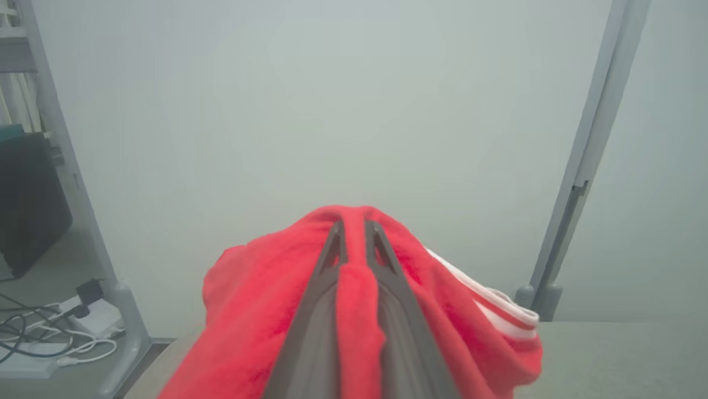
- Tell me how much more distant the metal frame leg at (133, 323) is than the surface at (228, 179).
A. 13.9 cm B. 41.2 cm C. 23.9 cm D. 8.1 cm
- A. 13.9 cm
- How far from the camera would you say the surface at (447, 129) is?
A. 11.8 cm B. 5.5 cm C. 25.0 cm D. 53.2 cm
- D. 53.2 cm
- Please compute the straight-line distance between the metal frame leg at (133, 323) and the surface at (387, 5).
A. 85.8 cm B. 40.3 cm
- A. 85.8 cm
